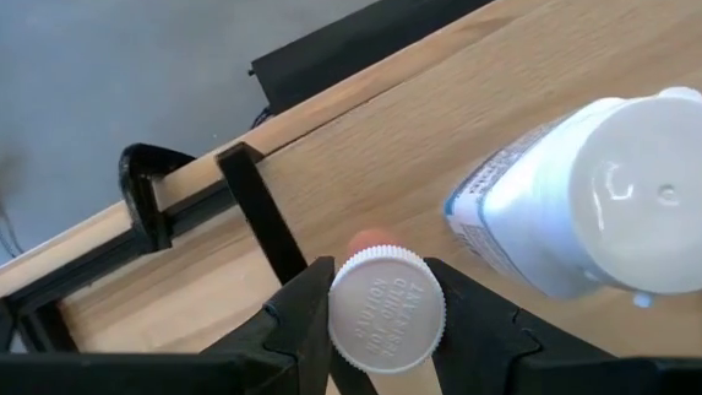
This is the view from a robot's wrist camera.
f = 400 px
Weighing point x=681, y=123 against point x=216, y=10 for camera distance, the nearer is point x=681, y=123.
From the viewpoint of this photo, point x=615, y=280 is 7.7 centimeters away.
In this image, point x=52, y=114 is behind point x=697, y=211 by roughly 112.6 centimeters.
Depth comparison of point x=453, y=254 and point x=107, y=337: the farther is point x=107, y=337.
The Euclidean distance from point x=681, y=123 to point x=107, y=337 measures 37.7 centimeters.
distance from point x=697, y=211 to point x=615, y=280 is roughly 2.0 centimeters
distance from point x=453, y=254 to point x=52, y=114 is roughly 144.0 centimeters
